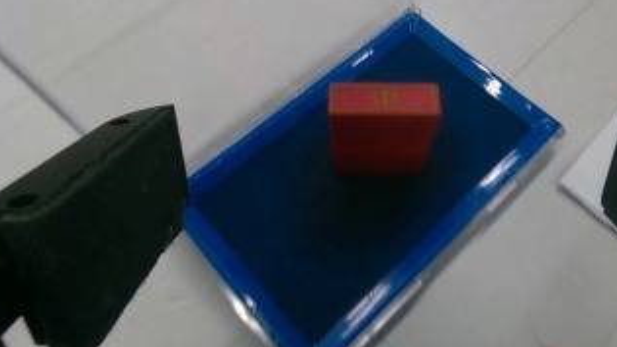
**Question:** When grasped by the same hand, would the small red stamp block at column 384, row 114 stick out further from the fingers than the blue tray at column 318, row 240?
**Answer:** no

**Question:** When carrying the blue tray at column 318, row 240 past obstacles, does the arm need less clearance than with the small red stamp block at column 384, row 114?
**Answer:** no

